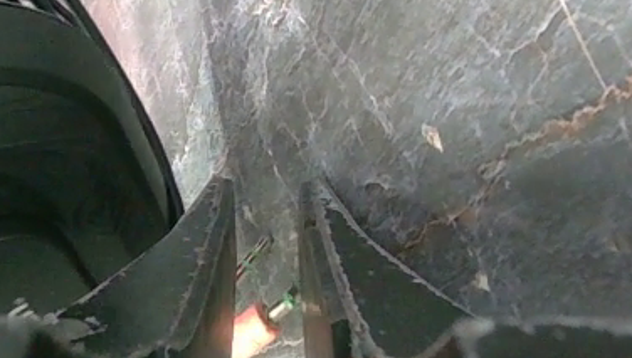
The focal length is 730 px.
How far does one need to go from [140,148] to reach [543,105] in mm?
76

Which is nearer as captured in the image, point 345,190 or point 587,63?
point 587,63

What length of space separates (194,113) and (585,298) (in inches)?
5.25

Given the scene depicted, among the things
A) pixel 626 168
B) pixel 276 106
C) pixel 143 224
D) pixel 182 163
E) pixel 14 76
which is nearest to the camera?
pixel 626 168

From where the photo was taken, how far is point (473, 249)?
118 mm

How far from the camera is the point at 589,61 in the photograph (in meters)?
0.096

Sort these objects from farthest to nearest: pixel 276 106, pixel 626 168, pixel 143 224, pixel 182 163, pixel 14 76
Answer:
pixel 182 163, pixel 276 106, pixel 143 224, pixel 14 76, pixel 626 168

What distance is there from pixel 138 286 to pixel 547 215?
0.057 meters

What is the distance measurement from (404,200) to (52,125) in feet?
0.207

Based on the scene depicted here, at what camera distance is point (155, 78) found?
0.233 meters

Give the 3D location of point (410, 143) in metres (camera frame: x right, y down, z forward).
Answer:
(0.016, -0.006, 0.128)

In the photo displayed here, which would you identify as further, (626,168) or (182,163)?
(182,163)

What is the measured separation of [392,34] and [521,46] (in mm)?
30

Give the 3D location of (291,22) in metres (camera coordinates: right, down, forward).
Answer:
(-0.005, -0.035, 0.158)

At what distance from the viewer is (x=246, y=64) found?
17.8 cm

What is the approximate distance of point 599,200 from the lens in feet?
0.319

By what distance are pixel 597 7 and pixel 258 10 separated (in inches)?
3.67

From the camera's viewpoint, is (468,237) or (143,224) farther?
(143,224)

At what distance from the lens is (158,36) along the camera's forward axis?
0.748 ft

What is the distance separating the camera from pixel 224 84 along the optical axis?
0.189 metres

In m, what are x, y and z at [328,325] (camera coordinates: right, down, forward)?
(0.001, 0.016, 0.083)

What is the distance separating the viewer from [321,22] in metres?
0.148

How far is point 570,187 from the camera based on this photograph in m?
0.101
